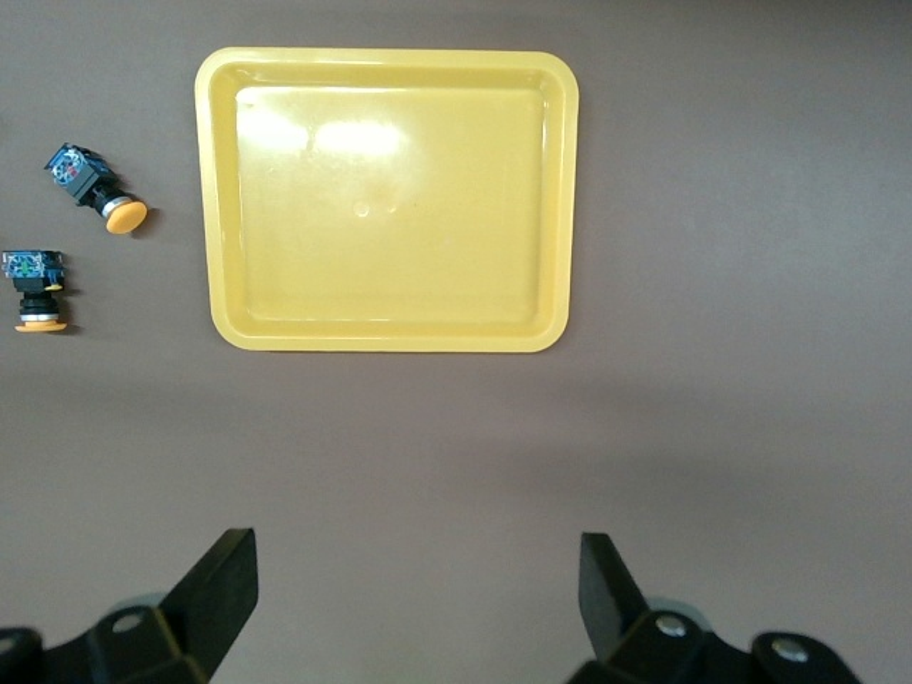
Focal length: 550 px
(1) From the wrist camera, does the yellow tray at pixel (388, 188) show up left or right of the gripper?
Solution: Left
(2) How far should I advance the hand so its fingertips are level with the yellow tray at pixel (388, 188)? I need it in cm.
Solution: About 37.1 centimetres
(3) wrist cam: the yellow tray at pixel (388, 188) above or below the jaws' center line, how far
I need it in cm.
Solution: 16.3 centimetres up
